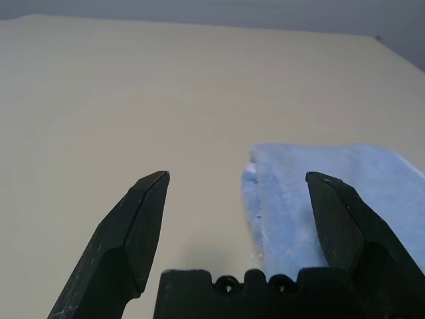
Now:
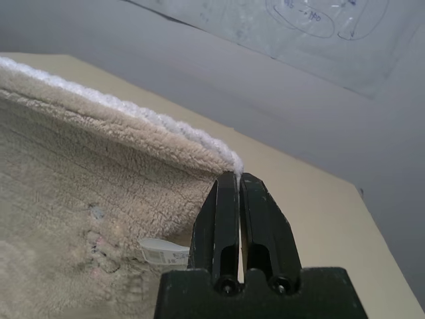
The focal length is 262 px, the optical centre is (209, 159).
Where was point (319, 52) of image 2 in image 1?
out of view
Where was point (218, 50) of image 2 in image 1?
out of view
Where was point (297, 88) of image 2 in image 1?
out of view
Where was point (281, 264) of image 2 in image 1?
on the gripper
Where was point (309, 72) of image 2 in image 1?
out of view
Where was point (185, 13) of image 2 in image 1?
out of view
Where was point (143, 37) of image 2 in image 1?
out of view
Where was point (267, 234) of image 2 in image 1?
on the gripper
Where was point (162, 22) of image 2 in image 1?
out of view
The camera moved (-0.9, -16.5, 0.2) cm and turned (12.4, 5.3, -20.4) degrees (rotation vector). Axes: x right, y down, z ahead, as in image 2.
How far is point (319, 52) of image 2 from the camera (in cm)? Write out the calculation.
Same point in image 1: out of view, so can't triangulate
Depth ≈ 99.3 cm
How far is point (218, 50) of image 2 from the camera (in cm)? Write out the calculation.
Same point in image 1: out of view, so can't triangulate
Depth ≈ 109.4 cm
